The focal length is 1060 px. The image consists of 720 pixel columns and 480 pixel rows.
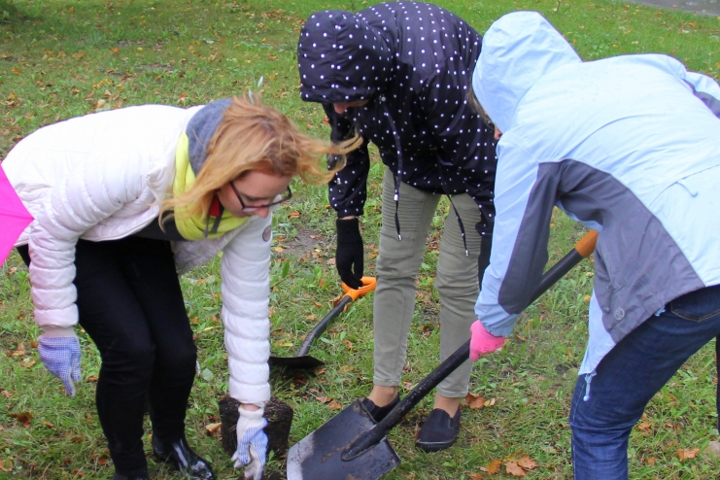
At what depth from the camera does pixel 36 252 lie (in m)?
2.92

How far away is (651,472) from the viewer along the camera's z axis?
159 inches

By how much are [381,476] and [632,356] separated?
126cm

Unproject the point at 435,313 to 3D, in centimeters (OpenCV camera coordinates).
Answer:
(36, 36, 528)

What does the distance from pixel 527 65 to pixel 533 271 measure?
0.55 metres

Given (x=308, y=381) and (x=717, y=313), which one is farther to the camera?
(x=308, y=381)

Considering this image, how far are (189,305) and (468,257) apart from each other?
1829 mm

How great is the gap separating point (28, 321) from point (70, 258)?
6.95 ft

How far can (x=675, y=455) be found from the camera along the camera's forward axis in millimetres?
4161

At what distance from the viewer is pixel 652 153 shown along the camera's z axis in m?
2.58

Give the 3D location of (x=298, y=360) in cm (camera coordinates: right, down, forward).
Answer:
(-27, 52, 451)

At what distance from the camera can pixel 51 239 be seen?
9.52ft

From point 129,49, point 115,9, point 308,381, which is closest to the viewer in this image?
point 308,381

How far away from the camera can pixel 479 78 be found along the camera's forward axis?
2933mm

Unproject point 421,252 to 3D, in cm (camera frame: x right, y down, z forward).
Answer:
(22, 5, 395)

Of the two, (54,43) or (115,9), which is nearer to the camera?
(54,43)

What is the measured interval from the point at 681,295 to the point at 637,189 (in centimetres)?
26

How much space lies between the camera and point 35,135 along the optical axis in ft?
9.82

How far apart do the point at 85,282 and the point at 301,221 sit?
3312 mm

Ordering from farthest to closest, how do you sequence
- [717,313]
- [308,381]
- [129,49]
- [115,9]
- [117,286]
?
[115,9], [129,49], [308,381], [117,286], [717,313]

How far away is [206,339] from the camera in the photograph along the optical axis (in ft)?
15.9

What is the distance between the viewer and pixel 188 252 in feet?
10.8

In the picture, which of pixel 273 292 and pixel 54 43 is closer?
pixel 273 292
